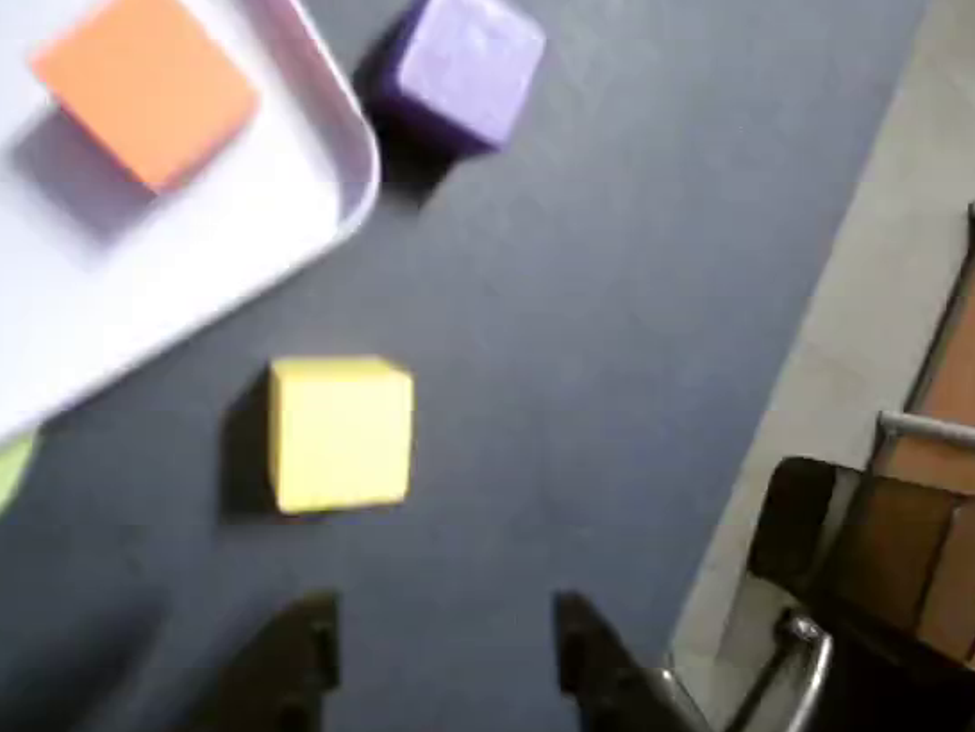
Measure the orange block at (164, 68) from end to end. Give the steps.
Physical span ≈ 2.2 cm
Edges: (89, 134), (206, 32)
Span in pixels = √((206 - 89)² + (134 - 32)²) = 155 px
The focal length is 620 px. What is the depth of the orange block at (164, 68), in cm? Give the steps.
Depth = focal length × physical span / span in pixels = 620 × 2.2 / 155 = 8.8 cm
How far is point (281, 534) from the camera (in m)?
0.135
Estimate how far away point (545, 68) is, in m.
0.135
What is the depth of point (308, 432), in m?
0.110
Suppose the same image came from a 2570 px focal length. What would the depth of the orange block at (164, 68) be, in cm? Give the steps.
Depth = focal length × physical span / span in pixels = 2570 × 2.2 / 155 = 36.5 cm
